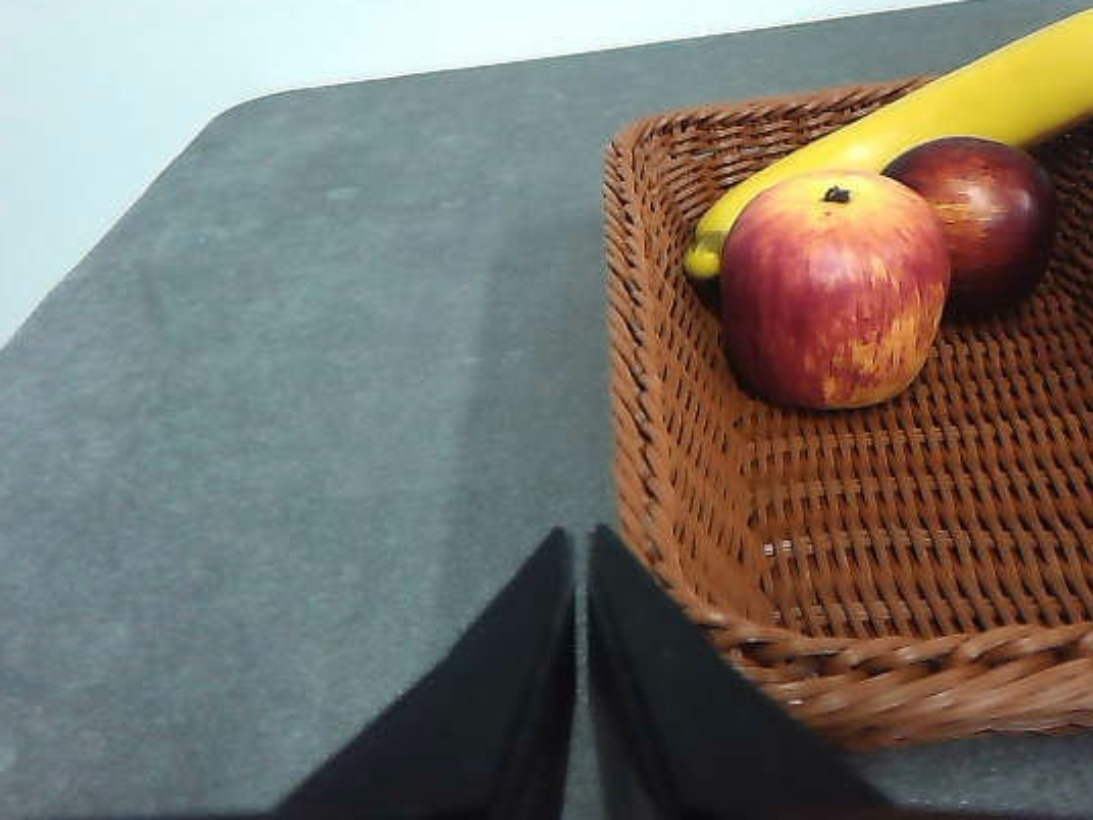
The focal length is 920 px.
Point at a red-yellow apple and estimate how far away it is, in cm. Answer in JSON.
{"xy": [837, 274], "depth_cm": 26.6}
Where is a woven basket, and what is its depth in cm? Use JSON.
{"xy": [981, 553], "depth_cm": 24.9}
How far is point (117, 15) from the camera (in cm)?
66.9
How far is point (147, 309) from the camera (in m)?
0.441
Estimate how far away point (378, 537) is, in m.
0.294
